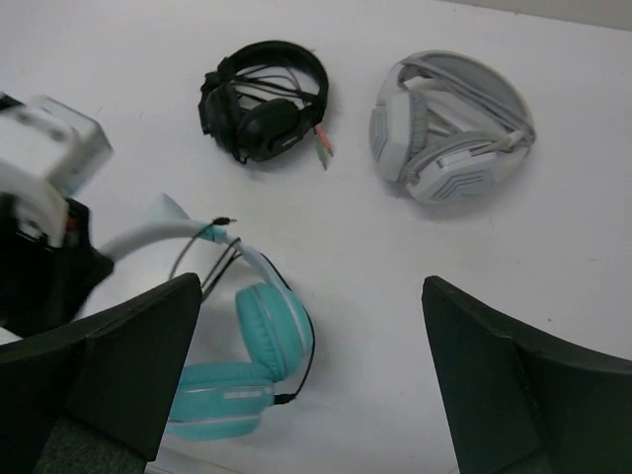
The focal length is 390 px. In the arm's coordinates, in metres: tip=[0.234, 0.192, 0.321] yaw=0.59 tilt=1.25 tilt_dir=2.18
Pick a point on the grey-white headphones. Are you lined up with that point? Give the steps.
Grey-white headphones: pixel (448, 113)
Going straight down, the gripper lands at: (342, 350)
Offset right in the image ≈ 0.148 m
Offset up in the image ≈ 0.306 m
Image right, in the arm's axes = (cos(yaw), sin(yaw)) = (cos(0.59), sin(0.59)) = (0.831, 0.556)
Image up, in the arm's axes = (-sin(yaw), cos(yaw)) = (-0.556, 0.831)
Move = offset right × image right + offset up × image up = 0.148 × (0.831, 0.556) + 0.306 × (-0.556, 0.831) = (-0.047, 0.337) m
Goal = tip + move = (0.234, 0.192) + (-0.047, 0.337) = (0.187, 0.529) m
Length of the move = √((-0.047)² + 0.337²) = 0.340 m
Lined up (within 0.02 m)? 0.340 ≥ 0.02, so no
